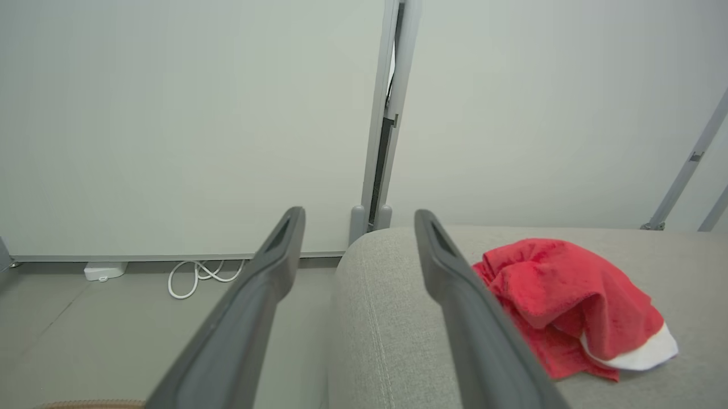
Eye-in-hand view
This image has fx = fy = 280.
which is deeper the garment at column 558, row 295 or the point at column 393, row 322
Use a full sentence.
Out of the garment at column 558, row 295 and the point at column 393, row 322, the one further from the camera is the point at column 393, row 322.
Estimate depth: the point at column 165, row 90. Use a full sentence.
The point at column 165, row 90 has a depth from the camera of 58.0 cm.
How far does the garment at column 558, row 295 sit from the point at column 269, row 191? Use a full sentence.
The distance separating the point at column 269, row 191 and the garment at column 558, row 295 is roughly 65.4 cm.
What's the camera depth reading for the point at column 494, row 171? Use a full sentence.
The camera is separated from the point at column 494, row 171 by 80.6 cm.
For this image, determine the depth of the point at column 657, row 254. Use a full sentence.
As far as I can tell, the point at column 657, row 254 is 47.2 cm from the camera.
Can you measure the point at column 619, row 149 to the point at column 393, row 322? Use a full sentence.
The point at column 619, row 149 and the point at column 393, row 322 are 96.1 cm apart.
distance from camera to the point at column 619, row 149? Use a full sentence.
The point at column 619, row 149 lies at roughly 82.4 cm from the camera.
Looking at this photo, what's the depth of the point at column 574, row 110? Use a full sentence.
Along the camera's viewing axis, the point at column 574, row 110 is 74.1 cm out.
